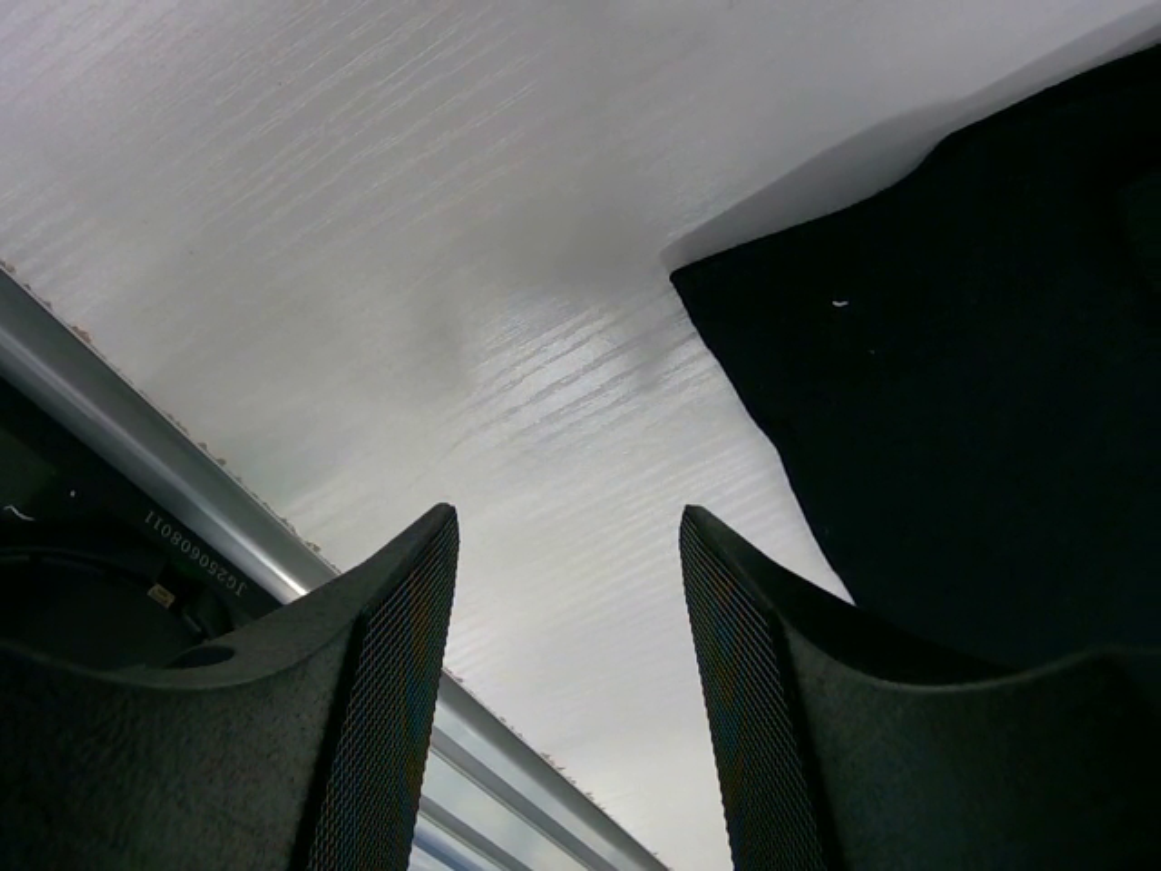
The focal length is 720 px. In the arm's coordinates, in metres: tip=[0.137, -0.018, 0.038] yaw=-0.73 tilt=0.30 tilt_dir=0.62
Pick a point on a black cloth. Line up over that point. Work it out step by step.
Black cloth: pixel (940, 349)
Going straight down, the gripper lands at: (558, 443)
Offset right in the image ≈ 0.086 m
Offset up in the image ≈ 0.027 m
Image right, in the arm's axes = (cos(yaw), sin(yaw)) = (cos(-0.73), sin(-0.73)) = (0.745, -0.667)
Image up, in the arm's axes = (-sin(yaw), cos(yaw)) = (0.667, 0.745)
Move = offset right · image right + offset up · image up = 0.086 · (0.745, -0.667) + 0.027 · (0.667, 0.745) = (0.082, -0.037) m
Goal = tip + move = (0.137, -0.018) + (0.082, -0.037) = (0.219, -0.055) m
Length of the move = √(0.082² + (-0.037)²) = 0.090 m
Already lined up (within 0.02 m)? 0.090 ≥ 0.02, so no
